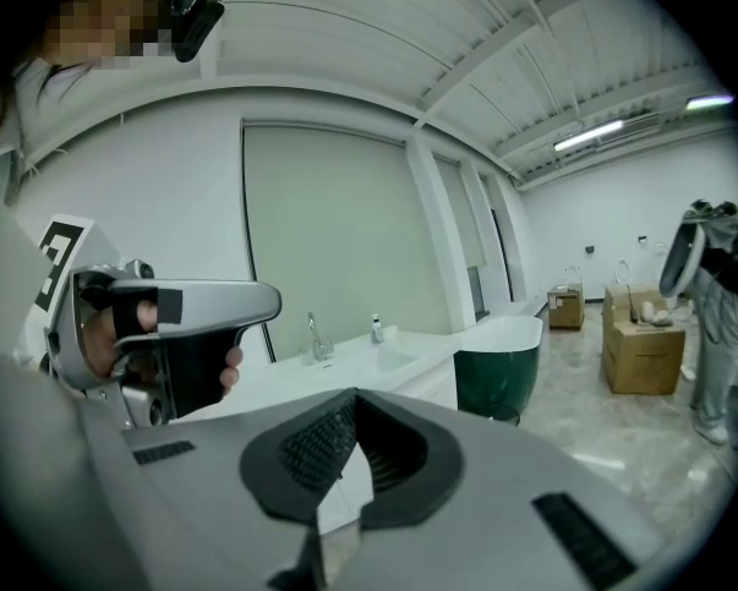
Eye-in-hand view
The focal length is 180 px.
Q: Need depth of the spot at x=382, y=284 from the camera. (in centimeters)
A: roughly 133.5 centimeters
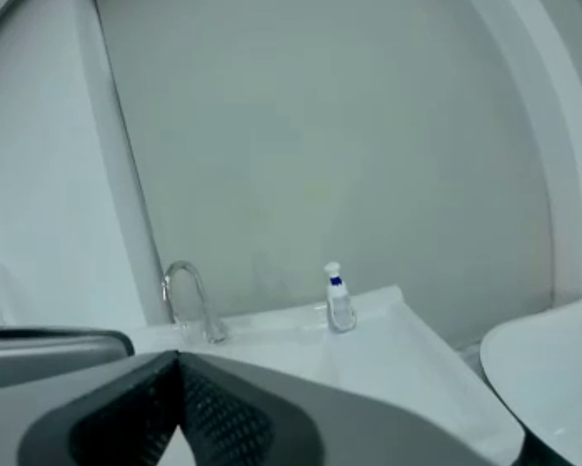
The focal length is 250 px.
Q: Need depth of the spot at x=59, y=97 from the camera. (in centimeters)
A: roughly 62.9 centimeters
